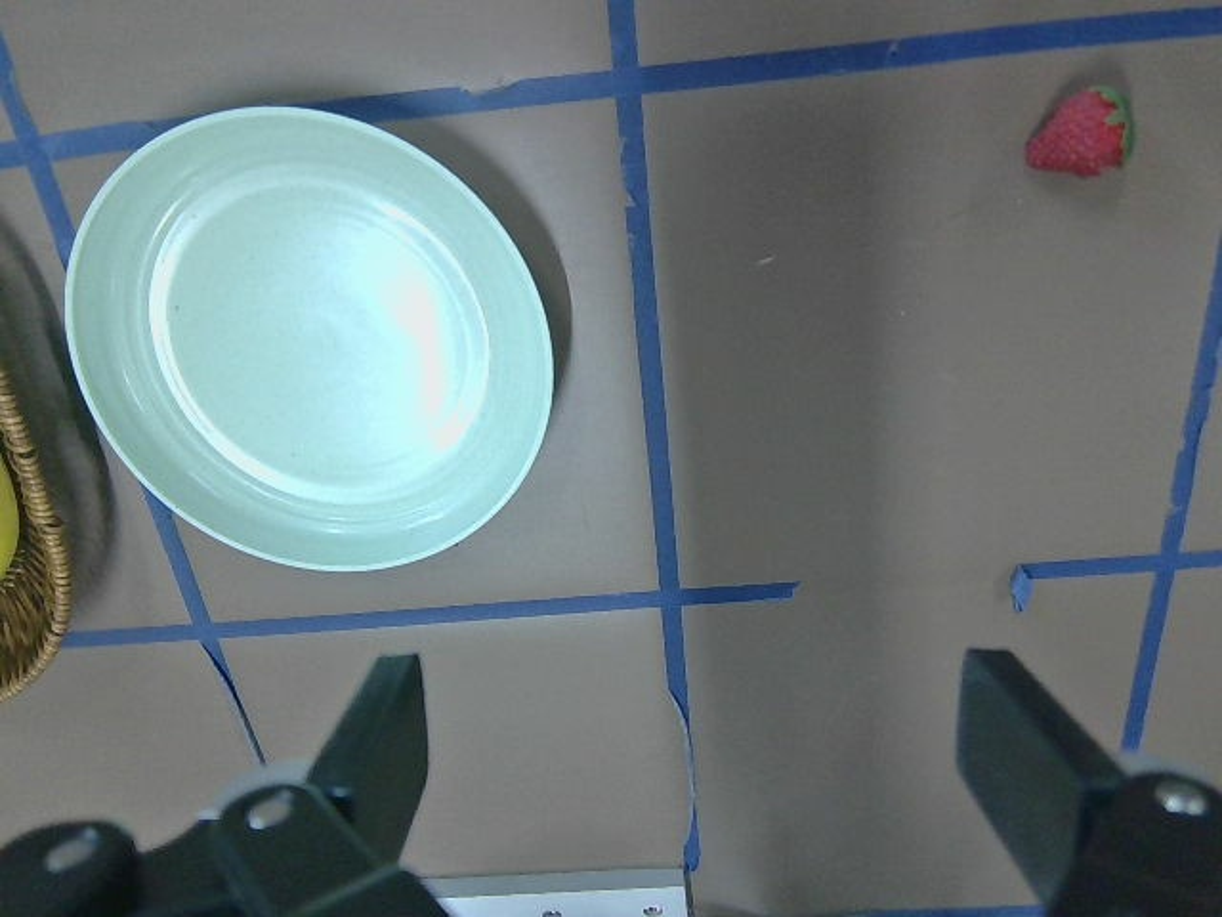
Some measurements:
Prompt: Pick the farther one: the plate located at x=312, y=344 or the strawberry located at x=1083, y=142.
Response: the plate

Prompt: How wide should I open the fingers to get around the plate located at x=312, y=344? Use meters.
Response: 0.195 m

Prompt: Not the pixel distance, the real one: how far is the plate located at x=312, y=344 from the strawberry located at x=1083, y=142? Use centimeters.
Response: 30.9 cm

